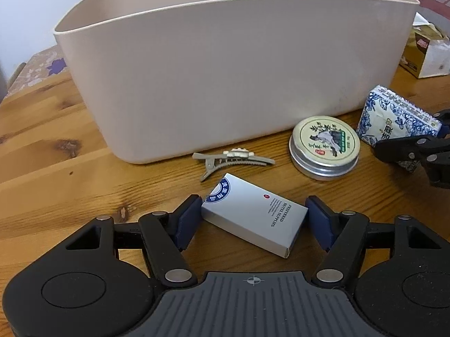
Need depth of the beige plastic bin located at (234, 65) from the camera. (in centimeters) 14.4 centimeters
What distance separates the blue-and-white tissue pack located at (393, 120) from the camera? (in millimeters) 179 millimeters
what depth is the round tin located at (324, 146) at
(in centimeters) 18.3 centimeters
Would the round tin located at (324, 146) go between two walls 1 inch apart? no
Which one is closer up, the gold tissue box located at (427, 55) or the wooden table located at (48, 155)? the wooden table
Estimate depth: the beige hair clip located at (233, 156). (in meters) 0.185 meters
